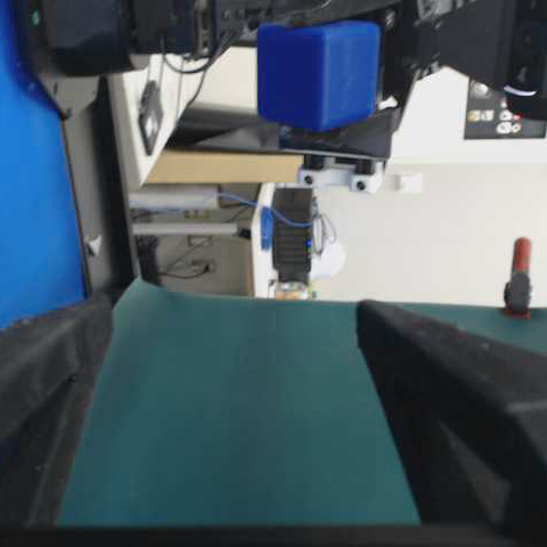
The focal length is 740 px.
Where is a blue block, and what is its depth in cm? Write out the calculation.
Location: (317, 71)
Opposite edges: (259, 76), (378, 76)
Apparent size = 378 - 259 = 119 px
Real size: about 5.1 cm
Distance from the camera = focal length * real size / apparent size = 740 * 5.1 / 119 = 31.7 cm
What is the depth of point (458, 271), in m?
3.144
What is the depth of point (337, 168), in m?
0.399
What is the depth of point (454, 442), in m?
0.124
